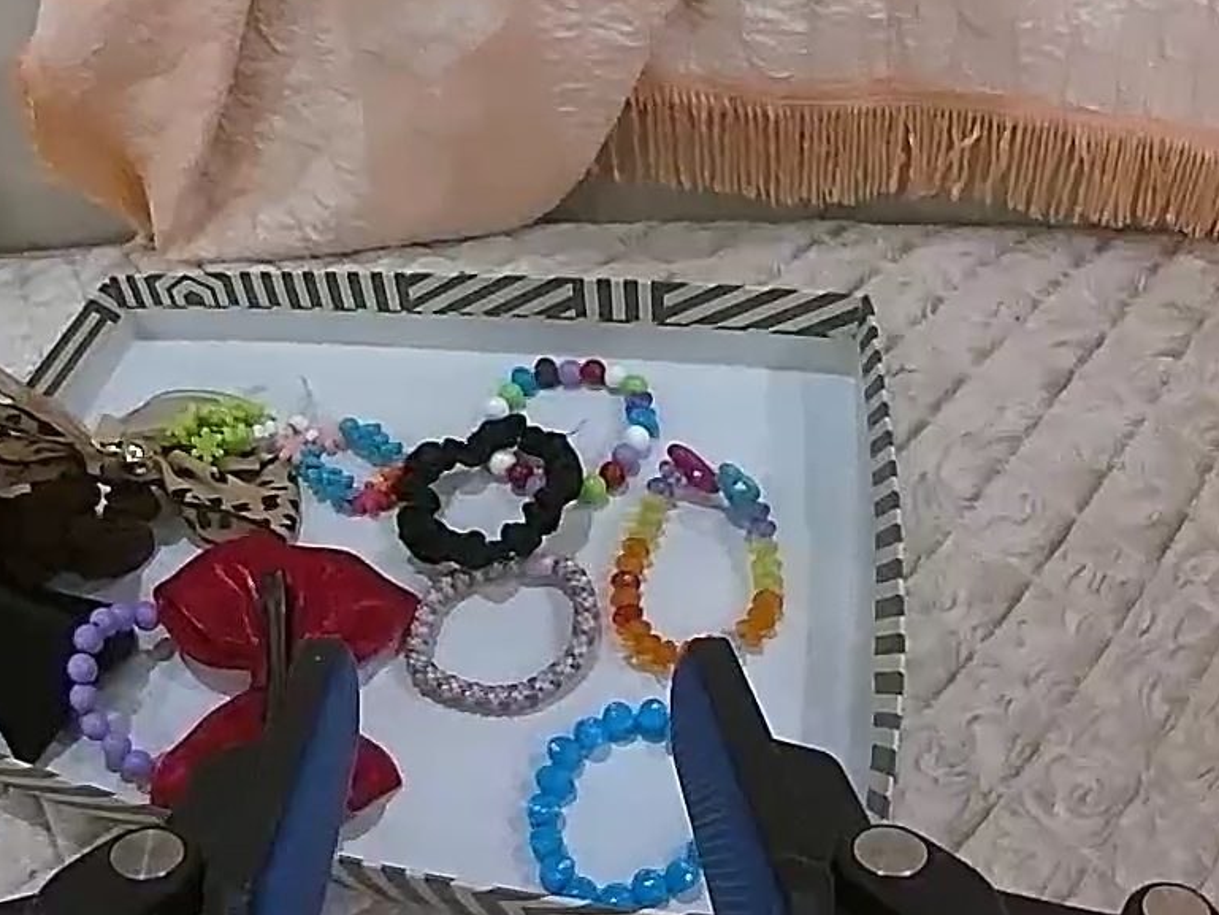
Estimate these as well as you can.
(1) If I poke the red bow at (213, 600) on its right side, will it slide toward the centre of the photo?
a) no
b) yes
Solution: a)
(2) Viewing this photo the right way up, on which side of the red bow does the black scrunchie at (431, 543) appear: right or left?
a) left
b) right
Solution: b)
